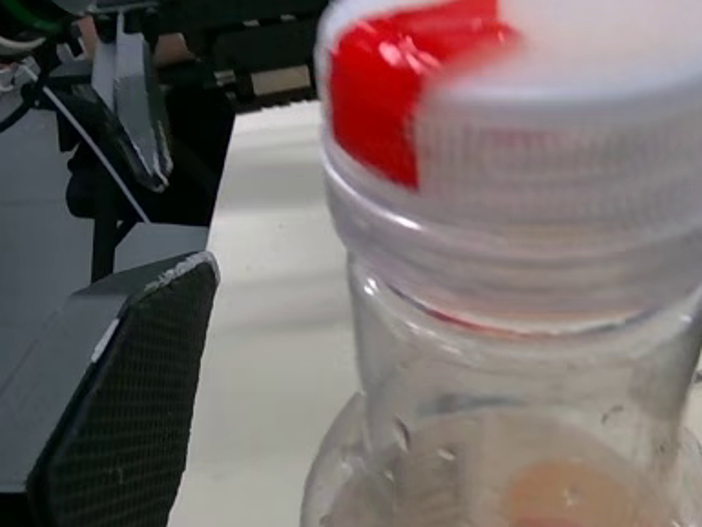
**Work out how far the point at column 115, row 491 is from the camera's viewpoint. No need to be exact.**
7 centimeters

**Could you estimate how far the point at column 130, row 143 is from the camera? No need to be exact.**
17 centimeters

**Which one is more in the foreground, the point at column 17, row 26 or the point at column 245, row 141?**
the point at column 17, row 26

**What's the z-distance of the point at column 101, row 352 from the camera? No need to be exact.**
7 centimeters

**depth of the point at column 276, row 88
No need to be exact.**
23 centimeters

**How far do you reckon the point at column 276, row 88 is from the point at column 115, row 491? No need to be exact.**
17 centimeters

**How far apart are the point at column 168, row 296 and the point at column 17, row 26 in real space, point to point? No need to be exact.**
30 centimeters

**Is the point at column 168, row 296 more distant from the camera than 5.2 centimeters? Yes or no?**
yes

